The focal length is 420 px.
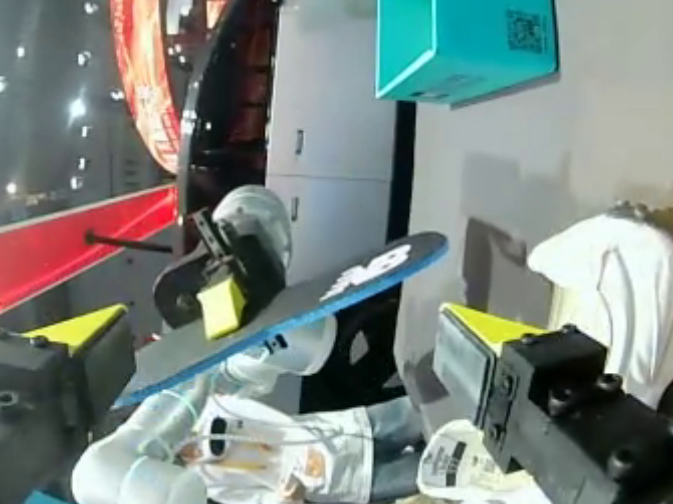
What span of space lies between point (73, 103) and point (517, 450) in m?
7.133

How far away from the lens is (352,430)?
4.633ft

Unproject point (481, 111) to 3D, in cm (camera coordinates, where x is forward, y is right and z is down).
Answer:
(58.9, 22.1, -20.0)

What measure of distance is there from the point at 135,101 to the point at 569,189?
6.937m

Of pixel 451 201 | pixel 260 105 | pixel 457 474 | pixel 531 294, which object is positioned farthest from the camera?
pixel 260 105

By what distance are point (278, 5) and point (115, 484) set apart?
2707mm

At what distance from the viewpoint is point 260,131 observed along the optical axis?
2.705m

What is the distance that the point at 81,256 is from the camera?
239.23 inches

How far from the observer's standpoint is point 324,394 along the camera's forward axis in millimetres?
2879

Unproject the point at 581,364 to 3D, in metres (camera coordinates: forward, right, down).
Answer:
(0.076, 0.050, 0.026)

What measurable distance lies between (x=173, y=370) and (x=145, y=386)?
19 millimetres

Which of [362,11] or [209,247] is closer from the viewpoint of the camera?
[209,247]

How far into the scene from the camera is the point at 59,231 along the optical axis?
5.558 metres

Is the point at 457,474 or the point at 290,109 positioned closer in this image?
the point at 457,474

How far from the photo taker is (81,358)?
0.258ft

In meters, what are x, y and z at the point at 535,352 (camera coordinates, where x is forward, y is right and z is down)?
(0.082, 0.042, 0.023)

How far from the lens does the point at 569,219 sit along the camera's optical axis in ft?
1.223

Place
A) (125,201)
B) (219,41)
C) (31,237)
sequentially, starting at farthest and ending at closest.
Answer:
(125,201) → (31,237) → (219,41)

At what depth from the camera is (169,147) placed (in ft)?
20.675

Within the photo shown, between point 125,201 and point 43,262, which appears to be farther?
point 125,201

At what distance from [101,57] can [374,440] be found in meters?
6.930

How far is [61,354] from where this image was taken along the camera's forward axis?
0.236 ft

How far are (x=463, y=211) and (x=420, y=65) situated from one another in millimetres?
323
